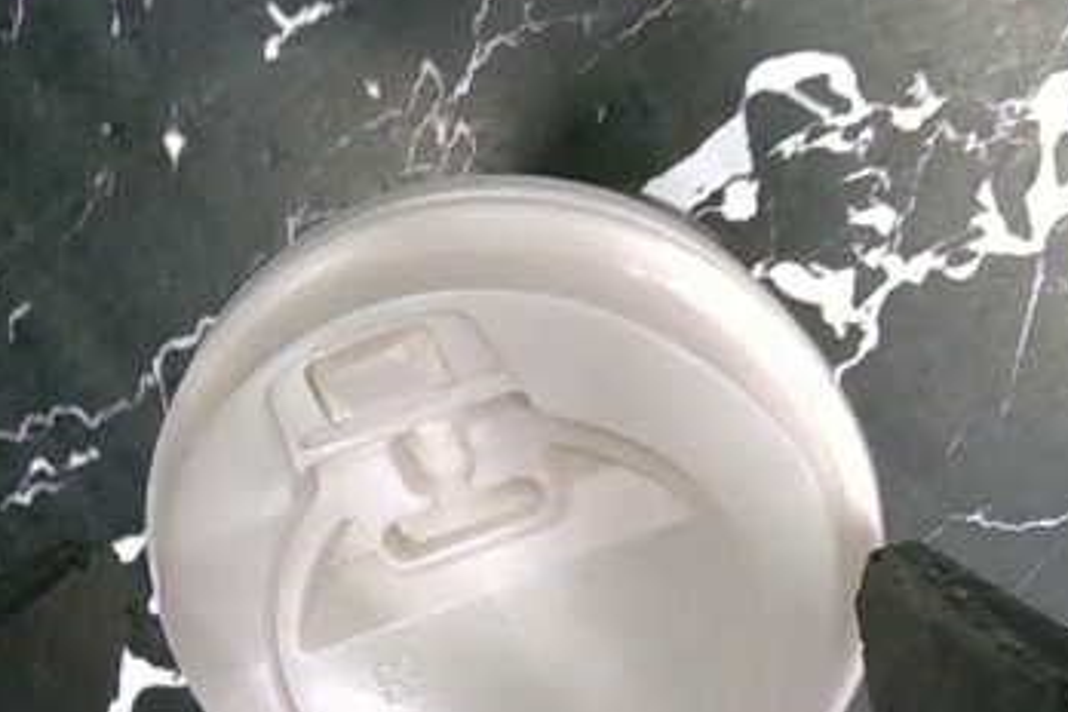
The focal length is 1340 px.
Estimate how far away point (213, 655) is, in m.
0.154
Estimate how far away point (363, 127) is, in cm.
26.0
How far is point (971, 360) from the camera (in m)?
0.257
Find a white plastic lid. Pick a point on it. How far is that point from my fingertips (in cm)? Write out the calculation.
Where the fingertips would meet: pixel (481, 564), depth ≈ 14.9 cm
White plastic lid: pixel (517, 523), depth ≈ 14.7 cm
Ahead = object depth − fingertip depth = 14.7 − 14.9 = -0.2 cm
Right of the fingertips ≈ 0.4 cm
Down from the fingertips ≈ -0.5 cm
Straight-line distance = √(ahead² + right² + down²) = √((-0.2)² + 0.4² + (-0.5)²) = 0.7 cm
